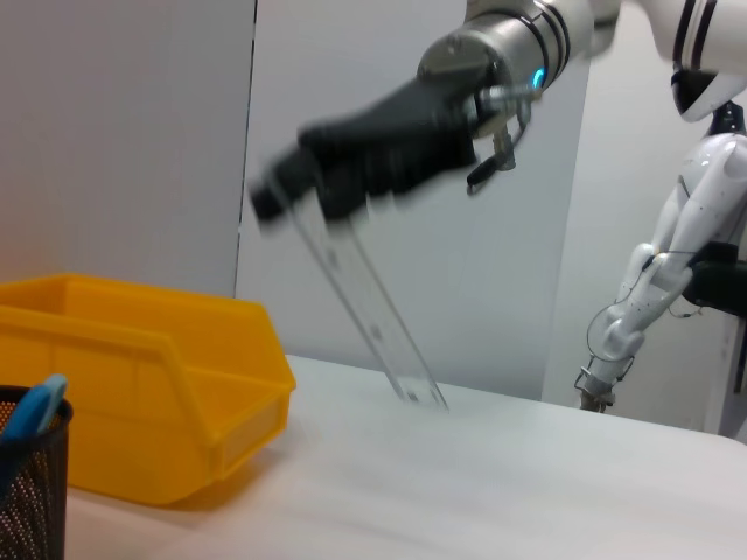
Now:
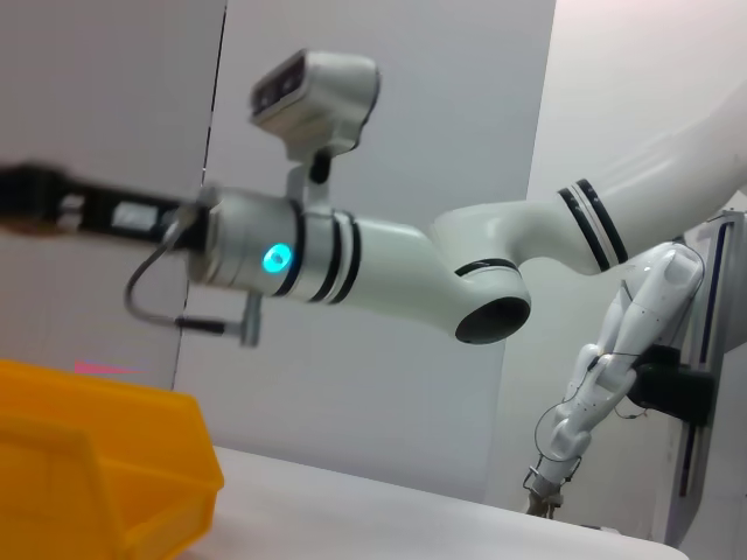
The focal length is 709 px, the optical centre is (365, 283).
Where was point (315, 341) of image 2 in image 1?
[370, 249]
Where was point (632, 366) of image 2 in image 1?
[688, 265]
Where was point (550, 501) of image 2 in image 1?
[602, 399]
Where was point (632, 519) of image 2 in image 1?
[684, 416]
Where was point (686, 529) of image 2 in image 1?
[741, 423]
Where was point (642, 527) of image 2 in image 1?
[694, 423]
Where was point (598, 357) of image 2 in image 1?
[652, 257]
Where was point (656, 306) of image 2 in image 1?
[715, 201]
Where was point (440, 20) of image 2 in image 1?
out of view
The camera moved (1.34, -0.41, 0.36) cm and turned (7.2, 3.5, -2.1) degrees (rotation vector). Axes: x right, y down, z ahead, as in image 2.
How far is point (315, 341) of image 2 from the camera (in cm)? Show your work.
Same point in image 1: (370, 249)
Lens distortion: small
Corrected for the turn = (370, 249) rotated by (-7.2, -3.5, 2.1) degrees = (326, 338)
Disparity in x = 326 - 315 = 11 px
Pixels from centre = 326 - 365 = -39 px
Depth = (focal length * move right - pixels from centre * move ahead) / disparity = (709 * 1.34 - (-39) * 0.36) / 11 = (950.06 - (-14.04)) / 11 = 964.1 / 11 = 87.6 cm
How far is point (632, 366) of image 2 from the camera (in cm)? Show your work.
Same point in image 1: (688, 265)
Lens distortion: small
Corrected for the turn = (688, 265) rotated by (-7.2, -3.5, 2.1) degrees = (637, 365)
Disparity in x = 637 - 632 = 5 px, too small to triangulate
Estimated depth ~ 180.4 cm
